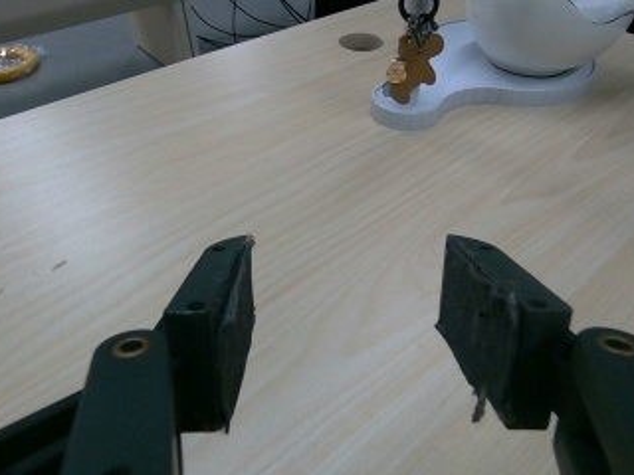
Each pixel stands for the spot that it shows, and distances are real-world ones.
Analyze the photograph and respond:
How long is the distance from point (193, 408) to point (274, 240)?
194mm

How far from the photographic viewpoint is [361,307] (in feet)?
0.76

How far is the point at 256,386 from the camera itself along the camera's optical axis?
0.664 ft

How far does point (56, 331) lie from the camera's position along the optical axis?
222 millimetres

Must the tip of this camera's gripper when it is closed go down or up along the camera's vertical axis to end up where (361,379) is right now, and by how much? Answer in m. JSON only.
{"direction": "down", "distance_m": 0.060}

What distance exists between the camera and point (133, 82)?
409 millimetres

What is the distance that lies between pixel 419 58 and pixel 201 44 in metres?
1.81

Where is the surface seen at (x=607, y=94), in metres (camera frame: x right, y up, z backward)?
(0.268, 0.133, -0.395)

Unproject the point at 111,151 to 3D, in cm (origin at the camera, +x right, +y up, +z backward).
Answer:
(-15.9, 6.7, -33.0)

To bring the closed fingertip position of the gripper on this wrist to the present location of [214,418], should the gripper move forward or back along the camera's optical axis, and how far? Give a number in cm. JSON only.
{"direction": "back", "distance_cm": 3.9}

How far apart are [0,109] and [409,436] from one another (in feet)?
6.21

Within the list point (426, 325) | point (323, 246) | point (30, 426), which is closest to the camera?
point (30, 426)

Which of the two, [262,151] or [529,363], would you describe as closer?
[529,363]

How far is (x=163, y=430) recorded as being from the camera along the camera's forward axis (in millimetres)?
52

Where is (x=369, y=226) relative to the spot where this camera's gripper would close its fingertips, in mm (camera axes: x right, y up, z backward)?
(24, 14, -162)

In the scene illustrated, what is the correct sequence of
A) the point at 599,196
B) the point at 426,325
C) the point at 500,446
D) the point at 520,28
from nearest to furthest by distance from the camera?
the point at 500,446 → the point at 426,325 → the point at 599,196 → the point at 520,28

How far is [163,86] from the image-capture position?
40.4 centimetres

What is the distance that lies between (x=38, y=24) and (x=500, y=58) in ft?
4.68

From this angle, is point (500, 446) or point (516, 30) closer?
point (500, 446)

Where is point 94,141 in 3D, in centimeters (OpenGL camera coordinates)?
(-17.8, 7.7, -34.0)

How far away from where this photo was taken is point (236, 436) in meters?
0.19

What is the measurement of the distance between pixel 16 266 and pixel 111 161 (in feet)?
0.34

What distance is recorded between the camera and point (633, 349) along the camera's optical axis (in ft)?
0.21

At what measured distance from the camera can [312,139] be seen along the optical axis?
1.122 feet

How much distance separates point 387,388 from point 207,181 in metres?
0.19

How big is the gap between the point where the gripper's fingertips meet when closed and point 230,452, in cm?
11.8

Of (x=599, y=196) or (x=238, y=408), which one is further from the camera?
(x=599, y=196)
